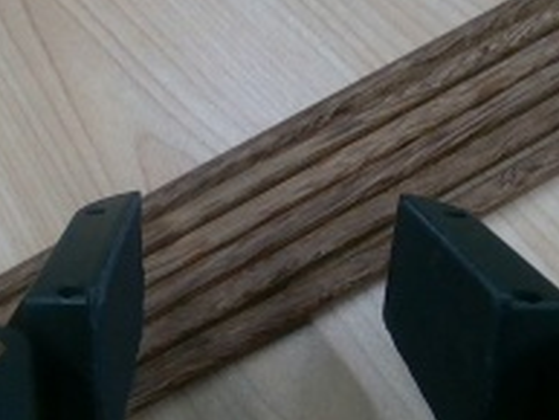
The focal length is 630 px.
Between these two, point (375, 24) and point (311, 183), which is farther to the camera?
point (375, 24)

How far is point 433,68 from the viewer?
0.527ft

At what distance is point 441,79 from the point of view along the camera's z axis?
158 millimetres

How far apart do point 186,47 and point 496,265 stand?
0.103m

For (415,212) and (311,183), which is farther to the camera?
(311,183)

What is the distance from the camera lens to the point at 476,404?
77mm

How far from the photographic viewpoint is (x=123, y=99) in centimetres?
14.6

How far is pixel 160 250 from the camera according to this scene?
0.416 ft

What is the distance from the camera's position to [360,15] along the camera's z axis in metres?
0.170

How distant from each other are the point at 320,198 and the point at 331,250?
0.039ft

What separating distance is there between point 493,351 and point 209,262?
2.56 inches

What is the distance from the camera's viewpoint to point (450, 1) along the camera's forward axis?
17.7 cm

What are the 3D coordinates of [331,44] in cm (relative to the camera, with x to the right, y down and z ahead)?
(1.3, -4.2, 16.3)

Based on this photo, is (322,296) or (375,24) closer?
(322,296)

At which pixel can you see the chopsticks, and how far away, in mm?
[317, 201], 135 mm

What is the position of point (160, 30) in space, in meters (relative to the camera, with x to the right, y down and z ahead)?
(-0.030, -0.046, 0.159)

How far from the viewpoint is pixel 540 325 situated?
73 mm

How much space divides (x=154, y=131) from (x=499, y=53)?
0.088m
